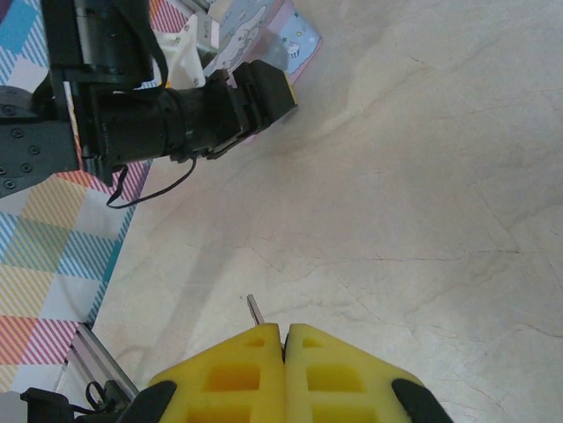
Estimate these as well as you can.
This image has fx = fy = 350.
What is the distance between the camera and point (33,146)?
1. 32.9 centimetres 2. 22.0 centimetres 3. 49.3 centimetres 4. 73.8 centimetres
2.
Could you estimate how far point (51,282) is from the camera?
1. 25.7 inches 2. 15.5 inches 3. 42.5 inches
1.
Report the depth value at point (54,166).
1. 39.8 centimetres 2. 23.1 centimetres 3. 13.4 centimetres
2.
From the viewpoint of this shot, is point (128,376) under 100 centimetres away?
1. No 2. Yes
2.
